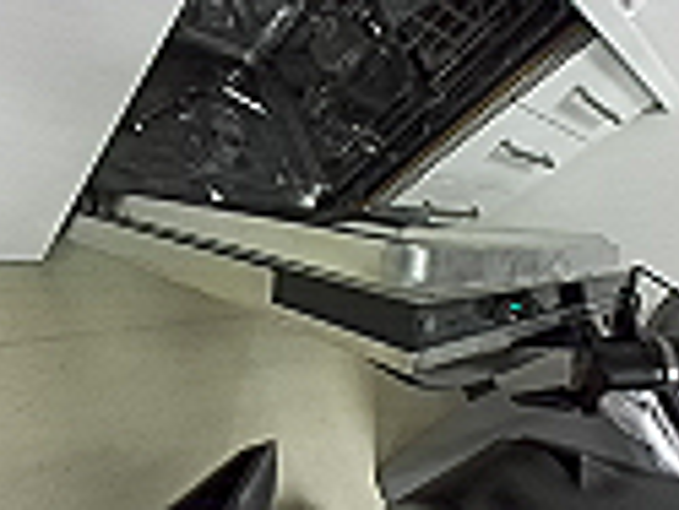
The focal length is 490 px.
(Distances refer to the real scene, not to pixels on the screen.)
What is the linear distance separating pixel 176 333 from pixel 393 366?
747 mm

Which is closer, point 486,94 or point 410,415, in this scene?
point 486,94

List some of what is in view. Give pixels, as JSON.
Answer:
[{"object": "lowered door", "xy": [437, 263]}]

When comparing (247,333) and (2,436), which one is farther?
(247,333)

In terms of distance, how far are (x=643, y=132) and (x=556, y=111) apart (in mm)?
369

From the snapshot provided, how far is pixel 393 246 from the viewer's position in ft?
1.278

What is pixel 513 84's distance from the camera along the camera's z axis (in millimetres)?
963

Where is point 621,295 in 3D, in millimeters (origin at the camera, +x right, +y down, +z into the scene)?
(355, 51, 614)

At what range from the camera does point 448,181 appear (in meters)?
1.206

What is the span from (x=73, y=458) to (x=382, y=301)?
0.692 meters

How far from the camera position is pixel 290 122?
113.1 centimetres

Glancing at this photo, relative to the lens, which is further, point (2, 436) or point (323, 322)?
point (2, 436)

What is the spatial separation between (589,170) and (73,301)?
1271mm

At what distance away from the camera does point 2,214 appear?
2.502 ft

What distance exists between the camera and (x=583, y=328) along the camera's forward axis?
57.0cm

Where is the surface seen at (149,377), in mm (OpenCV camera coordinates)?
(-362, 233, 947)

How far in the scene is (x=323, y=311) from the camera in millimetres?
429

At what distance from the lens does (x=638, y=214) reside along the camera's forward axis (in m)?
1.245
